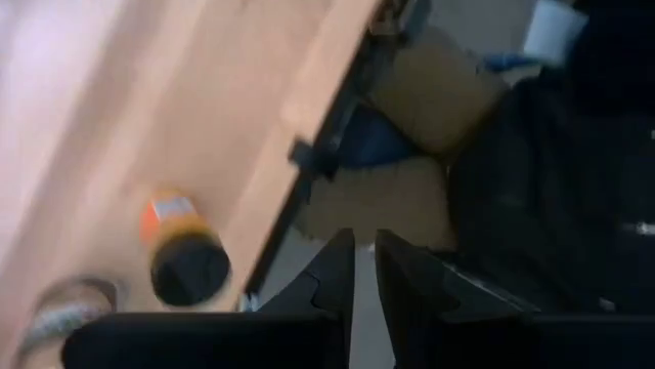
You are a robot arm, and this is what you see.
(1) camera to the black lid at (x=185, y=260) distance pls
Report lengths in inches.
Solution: 7.4 in.
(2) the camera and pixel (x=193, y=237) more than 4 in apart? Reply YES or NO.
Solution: YES.
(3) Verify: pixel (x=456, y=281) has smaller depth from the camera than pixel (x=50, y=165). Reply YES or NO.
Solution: YES.
